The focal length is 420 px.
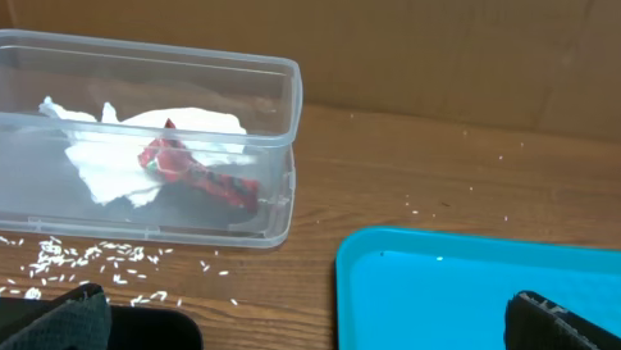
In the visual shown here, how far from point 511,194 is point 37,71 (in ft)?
1.760

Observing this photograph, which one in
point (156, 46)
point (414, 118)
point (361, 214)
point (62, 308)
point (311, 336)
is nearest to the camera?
point (62, 308)

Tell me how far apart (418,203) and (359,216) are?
0.235 ft

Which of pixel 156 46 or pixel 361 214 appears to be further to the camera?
pixel 156 46

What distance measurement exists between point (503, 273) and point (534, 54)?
1.157 ft

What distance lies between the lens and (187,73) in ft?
1.446

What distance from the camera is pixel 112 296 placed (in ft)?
0.961

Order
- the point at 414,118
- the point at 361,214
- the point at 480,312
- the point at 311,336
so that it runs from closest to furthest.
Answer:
1. the point at 311,336
2. the point at 480,312
3. the point at 361,214
4. the point at 414,118

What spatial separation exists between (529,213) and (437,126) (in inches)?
7.90

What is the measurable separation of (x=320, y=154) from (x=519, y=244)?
0.230 meters

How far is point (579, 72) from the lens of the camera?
0.573 metres

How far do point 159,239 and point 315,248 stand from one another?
0.130 metres

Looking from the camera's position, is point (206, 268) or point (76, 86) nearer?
point (206, 268)

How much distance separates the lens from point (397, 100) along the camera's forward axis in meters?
0.607

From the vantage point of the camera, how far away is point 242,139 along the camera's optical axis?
0.949 feet

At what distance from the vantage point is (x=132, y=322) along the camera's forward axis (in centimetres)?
23.8

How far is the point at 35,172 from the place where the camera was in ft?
1.009

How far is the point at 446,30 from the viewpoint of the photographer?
1.796 ft

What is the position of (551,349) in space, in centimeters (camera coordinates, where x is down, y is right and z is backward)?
(3.3, 4.6, -8.0)

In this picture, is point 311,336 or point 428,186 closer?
point 311,336

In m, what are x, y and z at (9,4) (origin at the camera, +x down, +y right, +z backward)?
(-0.238, -0.421, -0.568)

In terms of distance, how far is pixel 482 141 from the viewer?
1.894 feet

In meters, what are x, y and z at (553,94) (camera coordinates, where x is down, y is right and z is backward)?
(-0.116, 0.351, -0.592)
